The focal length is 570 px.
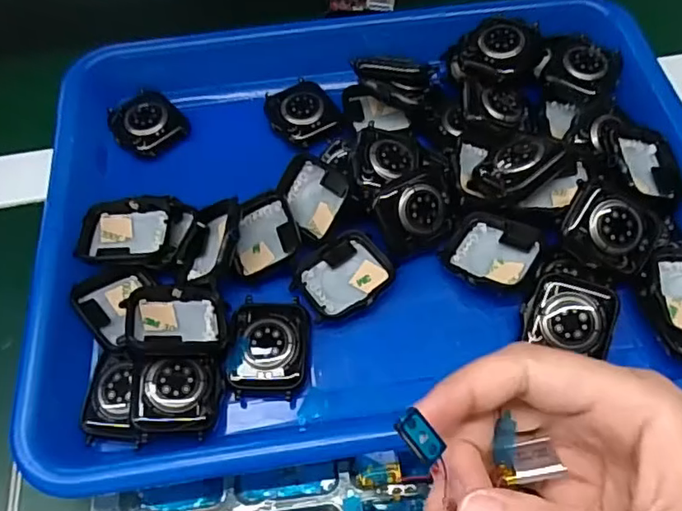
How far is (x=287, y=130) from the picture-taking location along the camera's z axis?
314 millimetres

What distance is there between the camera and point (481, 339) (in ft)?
0.875

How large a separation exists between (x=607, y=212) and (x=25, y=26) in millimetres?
1803

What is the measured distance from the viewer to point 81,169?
29.5cm

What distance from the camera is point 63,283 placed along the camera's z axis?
0.259 meters

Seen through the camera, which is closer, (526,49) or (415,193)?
(415,193)

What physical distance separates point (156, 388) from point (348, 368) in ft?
0.277

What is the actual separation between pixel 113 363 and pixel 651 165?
28.0 cm

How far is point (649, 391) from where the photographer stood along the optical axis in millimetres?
168

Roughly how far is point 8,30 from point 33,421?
1682 millimetres

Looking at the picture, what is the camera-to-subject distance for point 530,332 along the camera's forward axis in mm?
250

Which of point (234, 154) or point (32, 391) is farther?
point (234, 154)

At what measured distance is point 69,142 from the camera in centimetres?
29.6

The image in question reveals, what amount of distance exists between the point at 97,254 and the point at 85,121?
82 mm

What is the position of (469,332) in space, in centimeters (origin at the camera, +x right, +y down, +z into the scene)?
(6.1, 3.7, 26.8)

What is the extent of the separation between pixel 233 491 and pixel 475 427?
112mm

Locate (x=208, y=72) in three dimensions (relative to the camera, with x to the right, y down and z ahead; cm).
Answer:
(-8.5, -11.8, 36.5)

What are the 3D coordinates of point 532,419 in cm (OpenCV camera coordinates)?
(6.6, 5.6, 19.4)

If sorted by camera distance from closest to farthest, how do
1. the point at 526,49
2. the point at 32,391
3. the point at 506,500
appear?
the point at 506,500 → the point at 32,391 → the point at 526,49

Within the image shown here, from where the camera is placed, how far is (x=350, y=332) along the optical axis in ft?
0.875

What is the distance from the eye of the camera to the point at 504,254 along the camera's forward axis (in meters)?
0.274

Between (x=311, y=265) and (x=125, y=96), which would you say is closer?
(x=311, y=265)

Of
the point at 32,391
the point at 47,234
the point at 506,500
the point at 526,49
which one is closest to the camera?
the point at 506,500
